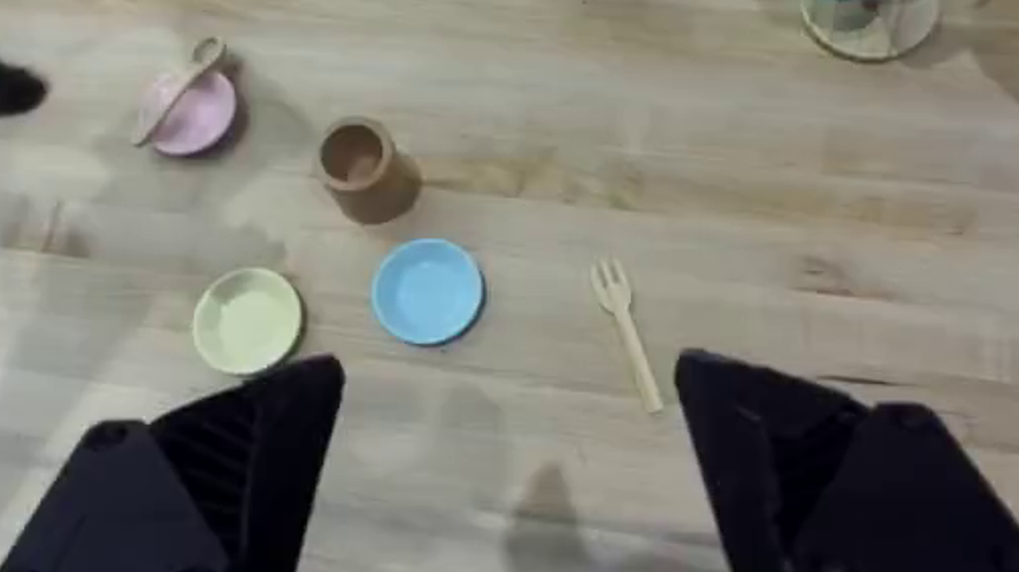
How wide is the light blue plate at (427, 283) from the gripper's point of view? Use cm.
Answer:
8.0 cm
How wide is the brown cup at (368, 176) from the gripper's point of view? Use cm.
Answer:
5.4 cm
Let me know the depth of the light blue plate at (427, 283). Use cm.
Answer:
53.2 cm
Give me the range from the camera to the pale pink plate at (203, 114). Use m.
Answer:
0.593 m
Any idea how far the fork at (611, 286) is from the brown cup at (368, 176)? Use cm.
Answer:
18.4 cm
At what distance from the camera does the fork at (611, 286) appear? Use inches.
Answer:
20.5 in
